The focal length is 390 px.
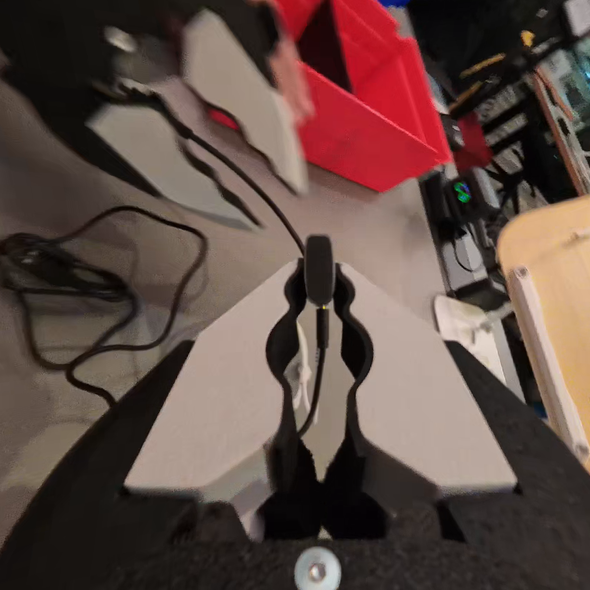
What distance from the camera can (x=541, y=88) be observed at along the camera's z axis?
7.409 ft

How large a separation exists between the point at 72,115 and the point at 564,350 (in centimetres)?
46.6

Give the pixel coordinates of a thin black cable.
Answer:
(242, 173)

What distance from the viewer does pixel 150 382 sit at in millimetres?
86

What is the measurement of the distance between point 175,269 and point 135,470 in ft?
0.814

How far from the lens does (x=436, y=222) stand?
2.033 ft

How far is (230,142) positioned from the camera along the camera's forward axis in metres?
0.389

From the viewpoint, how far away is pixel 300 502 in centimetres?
29.5

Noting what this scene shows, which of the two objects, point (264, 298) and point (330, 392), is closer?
point (264, 298)

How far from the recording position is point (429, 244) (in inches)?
23.47

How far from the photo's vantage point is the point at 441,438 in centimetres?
6.8

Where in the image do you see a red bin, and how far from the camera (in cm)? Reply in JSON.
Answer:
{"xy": [362, 123], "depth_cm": 39.4}

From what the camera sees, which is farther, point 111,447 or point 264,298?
point 264,298

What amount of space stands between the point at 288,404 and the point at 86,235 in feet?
0.799

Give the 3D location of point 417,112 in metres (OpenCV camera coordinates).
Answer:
(0.168, -0.245, 0.521)

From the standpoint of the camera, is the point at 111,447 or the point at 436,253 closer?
the point at 111,447

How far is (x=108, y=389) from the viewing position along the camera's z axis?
24.4cm

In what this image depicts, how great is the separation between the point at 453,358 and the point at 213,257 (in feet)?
0.875

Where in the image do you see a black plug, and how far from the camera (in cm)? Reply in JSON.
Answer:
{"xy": [318, 261], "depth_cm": 12.3}

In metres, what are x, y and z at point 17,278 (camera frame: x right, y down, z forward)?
(-0.159, -0.009, 0.237)
